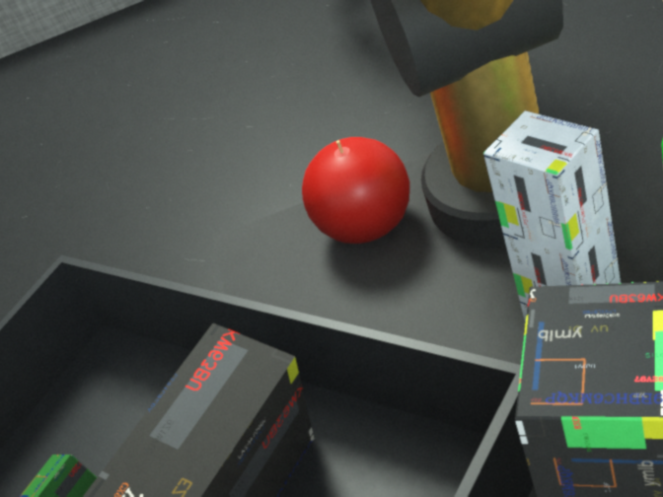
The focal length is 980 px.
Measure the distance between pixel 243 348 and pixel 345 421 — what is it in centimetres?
10.3

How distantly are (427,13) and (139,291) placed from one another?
28.2 cm

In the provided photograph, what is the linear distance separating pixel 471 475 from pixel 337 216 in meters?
0.270

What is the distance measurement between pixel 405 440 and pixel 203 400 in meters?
0.137

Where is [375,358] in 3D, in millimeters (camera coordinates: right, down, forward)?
(27, 67, 601)

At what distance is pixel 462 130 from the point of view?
67.8 cm

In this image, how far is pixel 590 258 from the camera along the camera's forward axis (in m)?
0.527

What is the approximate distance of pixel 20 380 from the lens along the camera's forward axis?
2.361ft

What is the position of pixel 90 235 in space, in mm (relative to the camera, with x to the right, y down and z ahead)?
(-218, -12, 882)

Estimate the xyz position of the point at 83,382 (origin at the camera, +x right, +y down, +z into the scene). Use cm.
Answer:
(-18.8, 10.1, 74.0)

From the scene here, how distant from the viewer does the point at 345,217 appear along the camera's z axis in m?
0.718

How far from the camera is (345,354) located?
0.616 m

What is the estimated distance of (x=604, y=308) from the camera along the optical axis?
0.379m

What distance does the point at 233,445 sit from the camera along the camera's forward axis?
53.4cm

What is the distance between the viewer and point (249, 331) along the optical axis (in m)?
0.661

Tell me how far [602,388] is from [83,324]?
0.503 meters

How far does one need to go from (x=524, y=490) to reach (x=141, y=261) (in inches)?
15.94

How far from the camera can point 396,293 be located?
0.715m
